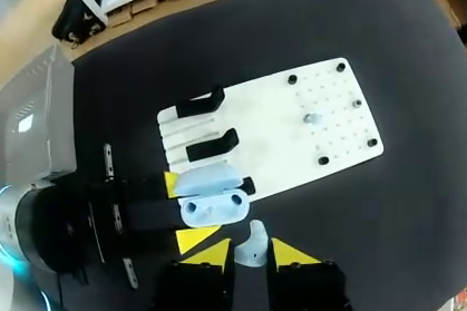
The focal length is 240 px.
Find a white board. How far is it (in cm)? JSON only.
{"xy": [280, 148], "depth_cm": 31.0}
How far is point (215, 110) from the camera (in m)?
0.32
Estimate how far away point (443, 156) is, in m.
0.32
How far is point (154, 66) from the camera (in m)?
0.33
